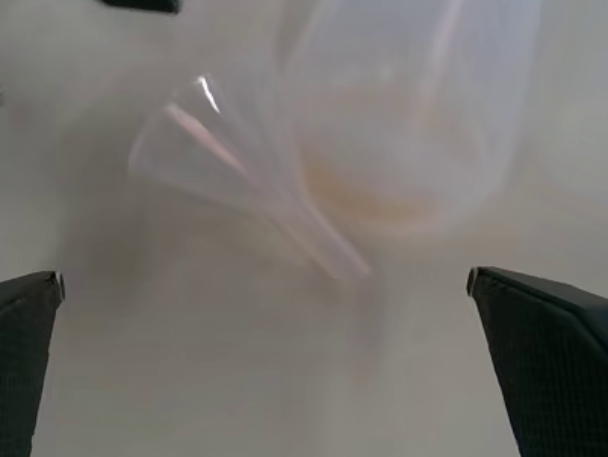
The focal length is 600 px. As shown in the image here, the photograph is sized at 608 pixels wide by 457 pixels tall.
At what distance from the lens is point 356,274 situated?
7.40 inches

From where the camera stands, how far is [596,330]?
7.4 centimetres

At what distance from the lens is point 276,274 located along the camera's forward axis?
184 millimetres

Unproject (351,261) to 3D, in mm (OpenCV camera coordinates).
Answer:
(15, 10, 191)

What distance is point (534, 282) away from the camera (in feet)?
0.30

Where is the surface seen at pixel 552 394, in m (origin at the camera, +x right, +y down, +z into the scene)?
(0.032, 0.021, 0.079)

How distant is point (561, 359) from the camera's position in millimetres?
78

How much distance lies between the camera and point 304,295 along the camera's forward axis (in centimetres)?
18.1

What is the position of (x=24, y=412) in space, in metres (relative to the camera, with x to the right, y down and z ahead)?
(-0.038, 0.025, 0.077)

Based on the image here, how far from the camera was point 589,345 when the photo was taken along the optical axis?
73mm

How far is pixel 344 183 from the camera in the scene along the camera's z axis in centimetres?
21.0

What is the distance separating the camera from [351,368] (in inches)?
6.52
